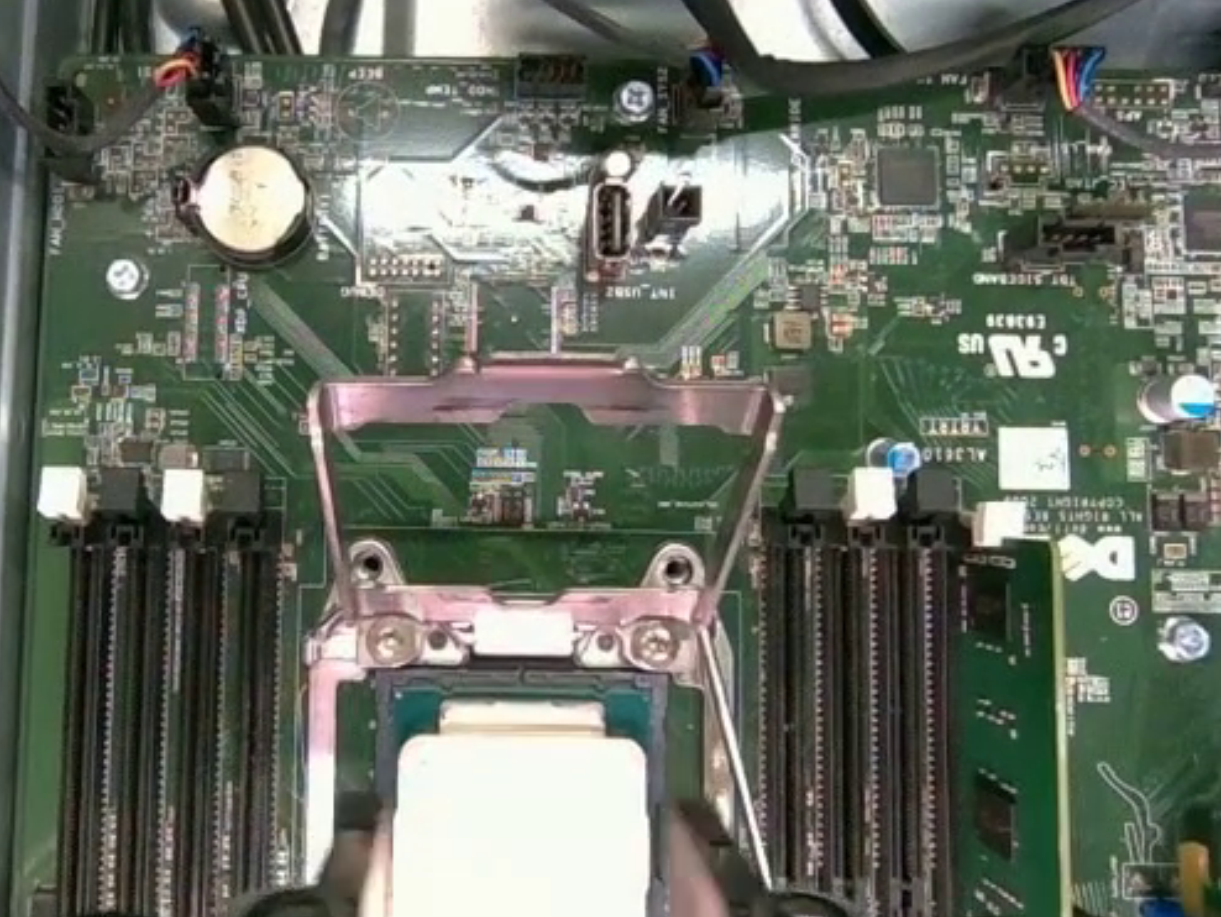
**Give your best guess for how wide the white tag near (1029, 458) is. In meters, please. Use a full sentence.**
The real-world width of the white tag near (1029, 458) is close to 0.013 meters.

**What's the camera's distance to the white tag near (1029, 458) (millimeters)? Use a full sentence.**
The distance between the lens and the white tag near (1029, 458) is 179 millimeters.

